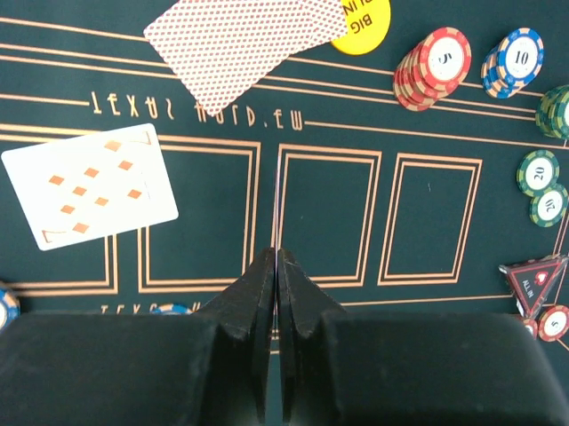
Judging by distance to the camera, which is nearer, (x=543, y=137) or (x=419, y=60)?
(x=419, y=60)

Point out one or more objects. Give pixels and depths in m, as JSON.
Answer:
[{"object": "felt mat", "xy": [427, 213], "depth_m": 0.282}]

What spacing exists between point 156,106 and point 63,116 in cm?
5.4

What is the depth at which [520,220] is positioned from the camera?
308 mm

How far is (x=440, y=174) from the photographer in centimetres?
27.7

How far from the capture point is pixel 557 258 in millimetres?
321

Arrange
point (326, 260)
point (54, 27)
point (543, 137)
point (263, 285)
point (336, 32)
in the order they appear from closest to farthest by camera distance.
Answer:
point (263, 285), point (54, 27), point (336, 32), point (326, 260), point (543, 137)

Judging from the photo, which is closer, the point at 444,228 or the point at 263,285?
the point at 263,285

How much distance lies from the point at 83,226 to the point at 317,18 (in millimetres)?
202

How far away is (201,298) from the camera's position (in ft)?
0.831

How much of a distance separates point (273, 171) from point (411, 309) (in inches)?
6.64

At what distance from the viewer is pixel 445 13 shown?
24.6 centimetres

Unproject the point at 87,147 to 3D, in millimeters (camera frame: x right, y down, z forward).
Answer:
(-119, -39, 212)

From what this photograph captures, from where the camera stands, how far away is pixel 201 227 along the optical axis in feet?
0.790

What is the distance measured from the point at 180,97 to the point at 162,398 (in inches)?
8.45

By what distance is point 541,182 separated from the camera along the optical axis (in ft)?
0.971

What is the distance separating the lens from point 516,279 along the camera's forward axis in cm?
31.1

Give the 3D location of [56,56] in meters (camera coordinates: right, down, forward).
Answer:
(-0.129, -0.089, 0.197)
